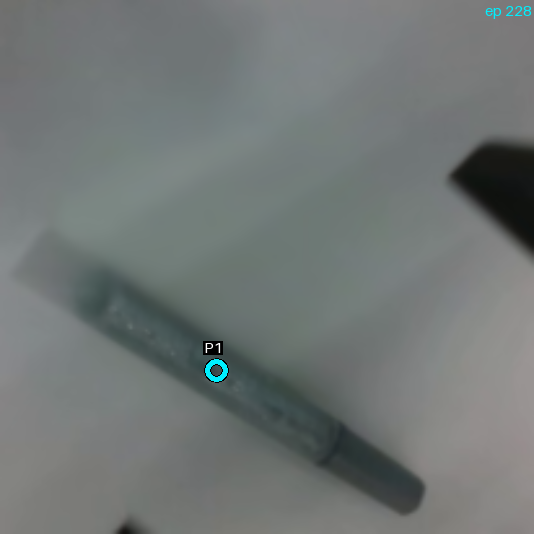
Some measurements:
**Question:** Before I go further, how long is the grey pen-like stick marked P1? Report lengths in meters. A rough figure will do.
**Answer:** It measures roughly 0.13 m.

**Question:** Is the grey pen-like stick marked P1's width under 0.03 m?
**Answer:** Yes.

